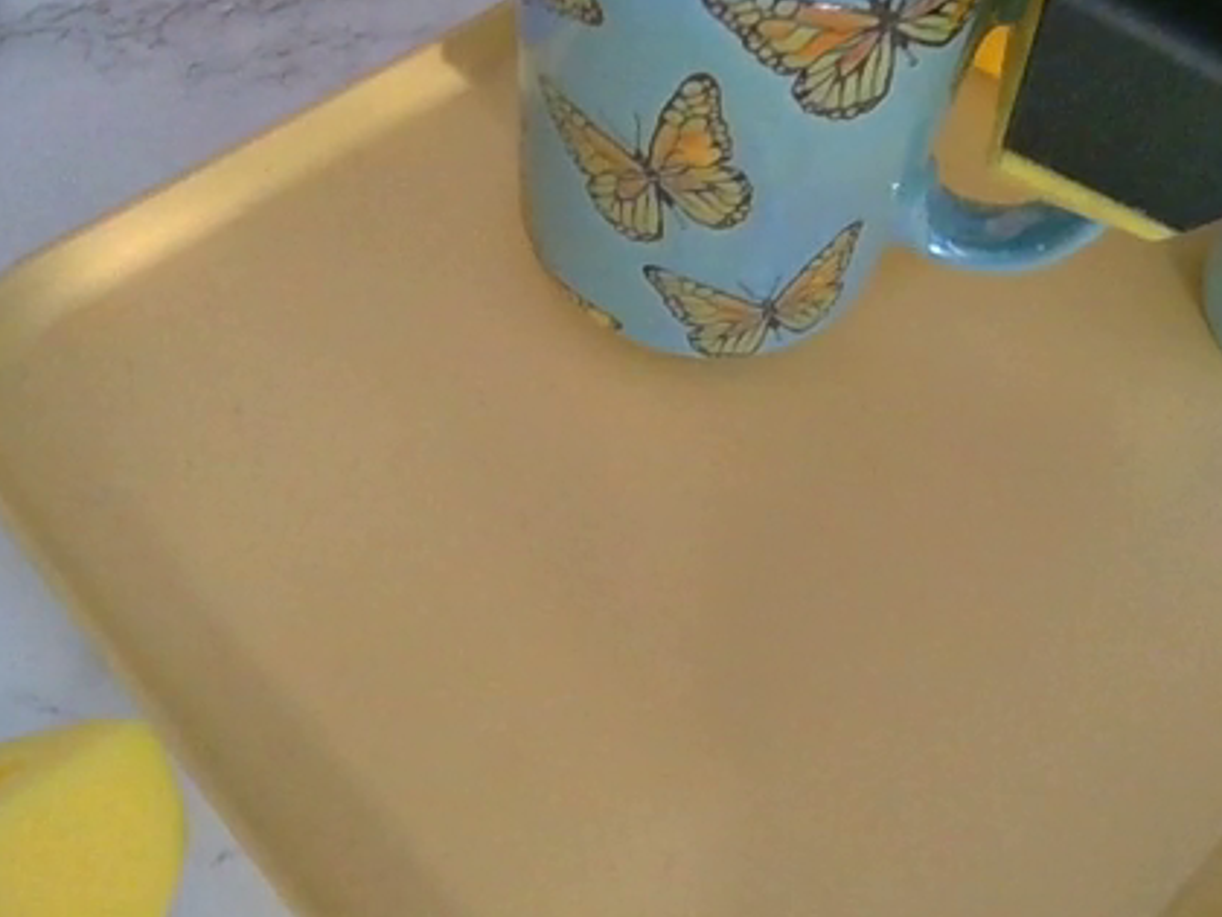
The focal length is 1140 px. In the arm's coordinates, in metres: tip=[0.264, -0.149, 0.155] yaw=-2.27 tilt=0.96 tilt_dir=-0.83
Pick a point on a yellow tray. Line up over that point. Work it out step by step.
Yellow tray: at (685, 732)
Going straight down, the gripper lands at: (619, 885)
Offset right in the picture ≈ 0.013 m
Offset up in the picture ≈ 0.030 m
Picture right, in the arm's axes = (cos(yaw), sin(yaw)) = (cos(-2.27), sin(-2.27)) = (-0.644, -0.765)
Picture up, in the arm's axes = (-sin(yaw), cos(yaw)) = (0.765, -0.644)
Move = offset right · picture right + offset up · picture up = 0.013 · (-0.644, -0.765) + 0.030 · (0.765, -0.644) = (0.015, -0.029) m
Target = tip + move = (0.264, -0.149) + (0.015, -0.029) = (0.279, -0.178) m
Distance to move = √(0.015² + (-0.029)²) = 0.033 m
Lined up already (within 0.02 m)? 0.033 ≥ 0.02, so no
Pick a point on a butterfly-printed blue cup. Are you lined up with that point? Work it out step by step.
Butterfly-printed blue cup: at (743, 62)
Going straight down, the gripper lands at: (619, 885)
Offset right in the picture ≈ 0.005 m
Offset up in the picture ≈ 0.112 m
Picture right, in the arm's axes = (cos(yaw), sin(yaw)) = (cos(-2.27), sin(-2.27)) = (-0.644, -0.765)
Picture up, in the arm's axes = (-sin(yaw), cos(yaw)) = (0.765, -0.644)
Move = offset right · picture right + offset up · picture up = 0.005 · (-0.644, -0.765) + 0.112 · (0.765, -0.644) = (0.082, -0.076) m
Target = tip + move = (0.264, -0.149) + (0.082, -0.076) = (0.346, -0.225) m
Distance to move = √(0.082² + (-0.076)²) = 0.112 m
Lined up (within 0.02 m)? 0.112 ≥ 0.02, so no
